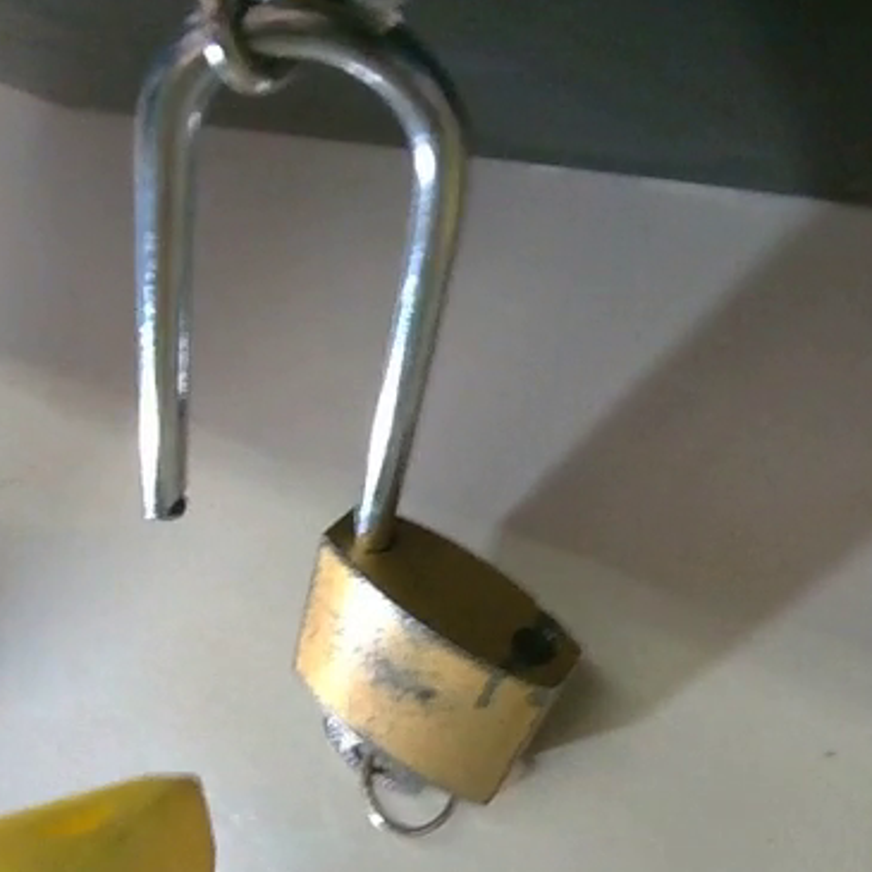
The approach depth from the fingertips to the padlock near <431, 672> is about 0.4 inches.
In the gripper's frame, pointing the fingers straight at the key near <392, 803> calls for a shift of 0.9 inches left and 0.9 inches down.
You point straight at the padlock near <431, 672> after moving 0.5 inches left and 0.4 inches up.
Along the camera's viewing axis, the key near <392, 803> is 5.0 inches out.
